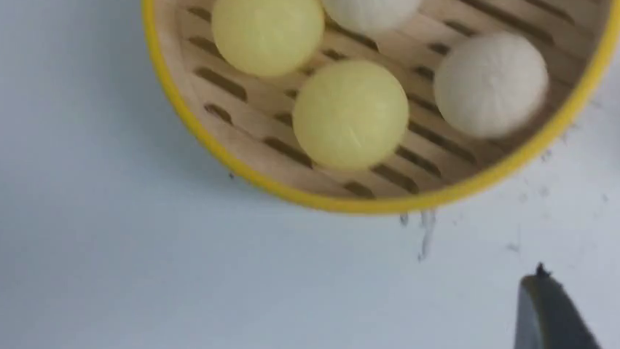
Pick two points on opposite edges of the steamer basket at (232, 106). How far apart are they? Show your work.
Physical size ≈ 20.9 cm
Edge pixels: (150, 52), (613, 52)
Size in pixels = 613 - 150 = 463 px
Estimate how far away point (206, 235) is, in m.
0.374
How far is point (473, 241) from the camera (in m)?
0.348
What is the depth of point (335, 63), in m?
0.312
